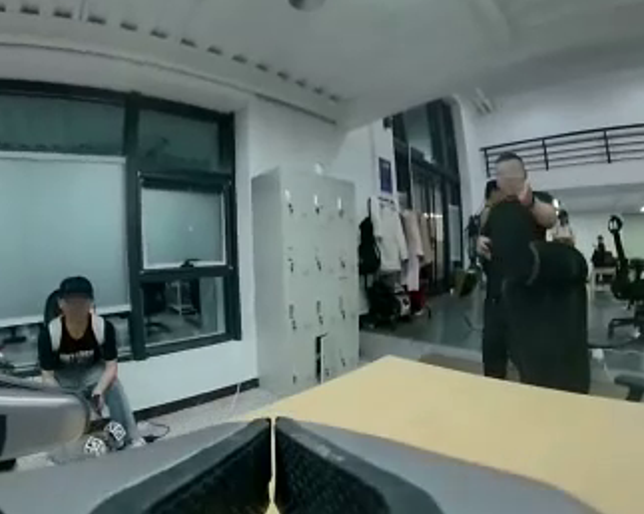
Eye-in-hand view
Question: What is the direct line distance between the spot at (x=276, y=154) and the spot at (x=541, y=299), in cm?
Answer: Roughly 231 cm in a straight line.

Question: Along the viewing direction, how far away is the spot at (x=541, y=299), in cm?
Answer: It's 98 cm away.

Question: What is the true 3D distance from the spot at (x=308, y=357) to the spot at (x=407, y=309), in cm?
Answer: Somewhere around 167 cm.

